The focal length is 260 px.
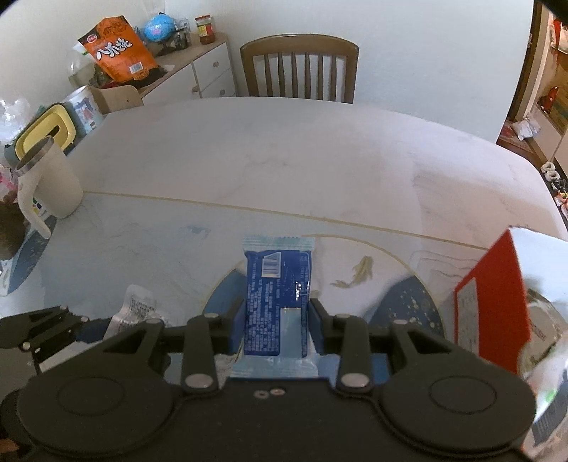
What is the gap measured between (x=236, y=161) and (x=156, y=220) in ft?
0.448

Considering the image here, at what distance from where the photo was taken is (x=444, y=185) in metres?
0.319

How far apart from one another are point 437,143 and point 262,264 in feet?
1.339

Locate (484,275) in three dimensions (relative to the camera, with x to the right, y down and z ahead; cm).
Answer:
(15.6, 2.2, 16.4)

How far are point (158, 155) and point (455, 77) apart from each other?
1.064m

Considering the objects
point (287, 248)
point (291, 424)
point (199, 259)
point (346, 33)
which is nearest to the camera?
point (291, 424)

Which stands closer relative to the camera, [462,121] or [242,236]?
[242,236]

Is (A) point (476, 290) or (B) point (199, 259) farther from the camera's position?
(B) point (199, 259)

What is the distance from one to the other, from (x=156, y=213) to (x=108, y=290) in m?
0.115

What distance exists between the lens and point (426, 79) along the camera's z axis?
30.11 inches

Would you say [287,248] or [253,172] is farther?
[253,172]

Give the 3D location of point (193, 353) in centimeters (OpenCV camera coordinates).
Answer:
(-2.7, 3.0, 6.8)

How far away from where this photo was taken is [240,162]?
1.135ft

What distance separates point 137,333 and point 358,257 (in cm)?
22.6

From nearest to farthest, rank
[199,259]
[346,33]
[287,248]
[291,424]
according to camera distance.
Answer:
[291,424]
[287,248]
[199,259]
[346,33]

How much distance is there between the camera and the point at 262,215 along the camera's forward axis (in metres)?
0.296

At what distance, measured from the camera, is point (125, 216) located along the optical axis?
0.302m

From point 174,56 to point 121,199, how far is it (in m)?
0.752

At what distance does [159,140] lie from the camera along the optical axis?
0.394 m

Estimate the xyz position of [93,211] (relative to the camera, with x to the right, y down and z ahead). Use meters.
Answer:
(-0.288, -0.054, 0.310)

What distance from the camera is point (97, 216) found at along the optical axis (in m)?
0.304

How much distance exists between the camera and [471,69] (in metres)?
0.648

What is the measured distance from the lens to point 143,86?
1.810ft
